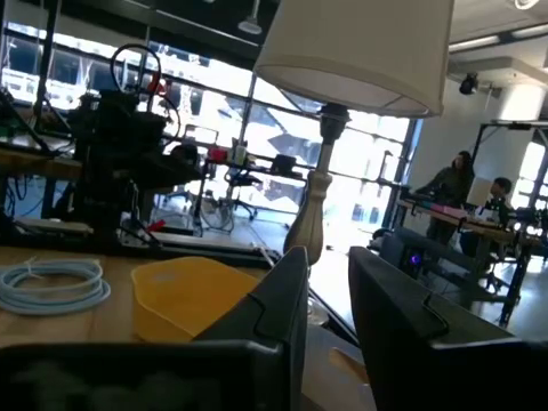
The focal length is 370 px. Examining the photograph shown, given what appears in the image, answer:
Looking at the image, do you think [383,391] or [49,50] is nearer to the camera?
[383,391]

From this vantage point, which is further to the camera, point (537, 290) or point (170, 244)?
point (537, 290)

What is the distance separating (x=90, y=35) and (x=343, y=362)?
182.05 inches

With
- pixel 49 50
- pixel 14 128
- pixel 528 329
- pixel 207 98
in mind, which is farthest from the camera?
pixel 207 98

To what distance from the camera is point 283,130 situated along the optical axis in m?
4.484

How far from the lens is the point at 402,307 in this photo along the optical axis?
0.231ft

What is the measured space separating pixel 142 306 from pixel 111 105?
34.6cm

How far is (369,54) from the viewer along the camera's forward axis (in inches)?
15.92

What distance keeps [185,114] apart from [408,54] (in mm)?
4111

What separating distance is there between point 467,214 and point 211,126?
2860 millimetres

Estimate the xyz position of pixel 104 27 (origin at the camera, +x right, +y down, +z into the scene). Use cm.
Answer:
(-179.9, -189.2, 407.7)

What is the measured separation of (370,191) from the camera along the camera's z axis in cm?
472.7

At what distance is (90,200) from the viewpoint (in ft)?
2.327

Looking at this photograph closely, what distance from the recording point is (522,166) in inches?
187.01

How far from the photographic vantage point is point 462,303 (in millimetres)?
3130

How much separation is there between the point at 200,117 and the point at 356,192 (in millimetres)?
2111

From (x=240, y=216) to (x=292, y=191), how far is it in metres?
0.687

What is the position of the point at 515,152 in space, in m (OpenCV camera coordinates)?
(3.253, -0.715, 4.754)

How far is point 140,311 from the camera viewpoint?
450 mm

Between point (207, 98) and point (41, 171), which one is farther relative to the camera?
point (207, 98)

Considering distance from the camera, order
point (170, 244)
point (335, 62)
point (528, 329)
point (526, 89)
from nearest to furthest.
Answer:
1. point (335, 62)
2. point (170, 244)
3. point (528, 329)
4. point (526, 89)

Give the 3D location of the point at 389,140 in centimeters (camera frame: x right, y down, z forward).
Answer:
(150.4, -83.5, 472.4)

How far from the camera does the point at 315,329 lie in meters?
0.424
